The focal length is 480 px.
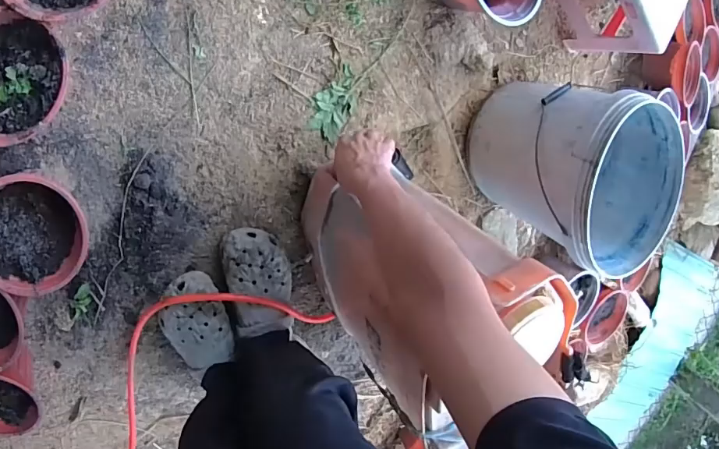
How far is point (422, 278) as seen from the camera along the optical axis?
16.26 inches

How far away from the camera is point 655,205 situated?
800 mm

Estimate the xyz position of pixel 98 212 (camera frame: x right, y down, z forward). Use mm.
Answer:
(-408, -18, 677)

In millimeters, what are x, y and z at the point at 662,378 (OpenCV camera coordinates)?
(1307, 626, 1655)

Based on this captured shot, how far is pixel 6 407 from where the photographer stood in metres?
0.61

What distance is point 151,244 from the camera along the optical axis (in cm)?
73.3

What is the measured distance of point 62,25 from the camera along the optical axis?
0.55m

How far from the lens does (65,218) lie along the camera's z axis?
1.930ft

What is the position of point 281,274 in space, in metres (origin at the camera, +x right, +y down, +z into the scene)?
(-0.133, 0.086, 0.819)

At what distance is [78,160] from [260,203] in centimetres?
31.1

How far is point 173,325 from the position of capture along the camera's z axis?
76.2 cm

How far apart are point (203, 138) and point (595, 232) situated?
0.76 meters

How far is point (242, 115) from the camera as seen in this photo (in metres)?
0.74

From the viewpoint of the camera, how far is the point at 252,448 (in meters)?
0.40
